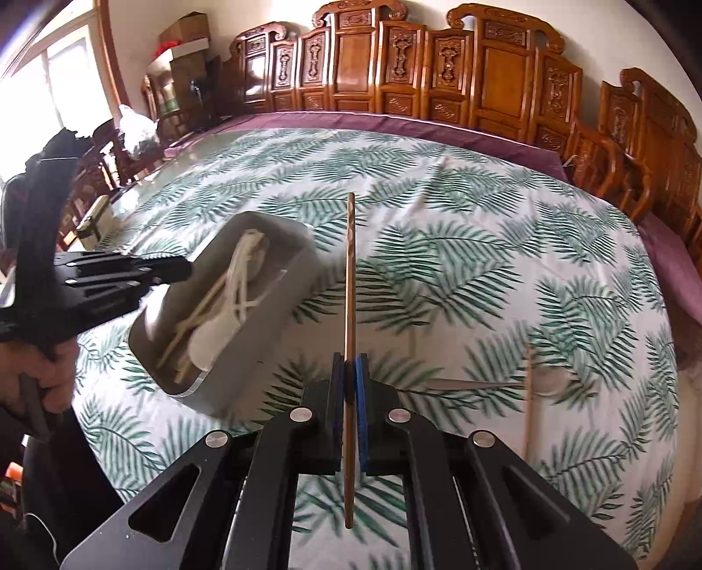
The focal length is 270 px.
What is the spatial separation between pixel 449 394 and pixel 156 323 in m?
0.297

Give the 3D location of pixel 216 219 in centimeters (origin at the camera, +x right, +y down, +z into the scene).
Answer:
(-22.0, -12.8, 39.7)

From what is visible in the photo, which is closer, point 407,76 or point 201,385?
point 201,385

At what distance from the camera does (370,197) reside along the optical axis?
38.8 cm

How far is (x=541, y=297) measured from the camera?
25.4cm

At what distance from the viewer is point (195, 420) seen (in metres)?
0.203

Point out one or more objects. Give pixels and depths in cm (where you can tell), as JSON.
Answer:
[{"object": "chopstick", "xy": [350, 281]}, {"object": "metal spoon", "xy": [478, 385], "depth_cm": 20.7}]

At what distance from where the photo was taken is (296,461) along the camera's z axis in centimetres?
6.6

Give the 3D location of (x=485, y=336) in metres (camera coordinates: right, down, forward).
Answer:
(0.130, 0.039, 0.235)

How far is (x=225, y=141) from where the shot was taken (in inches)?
27.33

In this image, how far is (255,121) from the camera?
120.7 centimetres

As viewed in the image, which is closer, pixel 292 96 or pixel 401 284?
pixel 401 284

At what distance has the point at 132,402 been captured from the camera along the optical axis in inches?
8.27

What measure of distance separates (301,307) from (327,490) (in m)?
0.176

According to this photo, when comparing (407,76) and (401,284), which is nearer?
(401,284)

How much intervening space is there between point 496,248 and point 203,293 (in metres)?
0.365

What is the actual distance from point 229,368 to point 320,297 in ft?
0.390

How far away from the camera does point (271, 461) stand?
60mm
